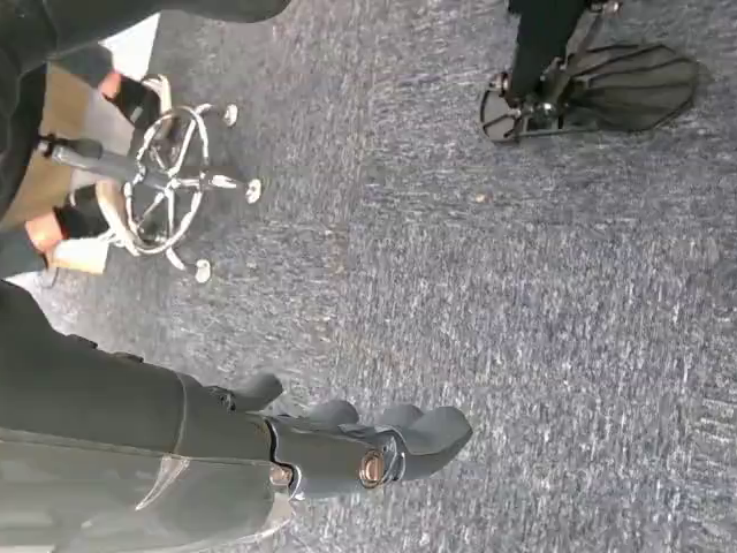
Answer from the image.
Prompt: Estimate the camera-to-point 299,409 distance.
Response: Its depth is about 99 centimeters.

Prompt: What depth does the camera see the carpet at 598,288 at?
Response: I'd say 72 centimeters.

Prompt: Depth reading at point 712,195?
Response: Roughly 67 centimeters from the viewpoint.

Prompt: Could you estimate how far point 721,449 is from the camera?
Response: 62 centimeters, roughly.

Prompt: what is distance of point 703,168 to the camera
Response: The depth is 68 centimeters.

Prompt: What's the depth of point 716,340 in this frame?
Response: Looks like 64 centimeters.

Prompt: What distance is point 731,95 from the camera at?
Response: About 67 centimeters.

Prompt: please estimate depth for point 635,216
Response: The camera is 71 centimeters from point 635,216.

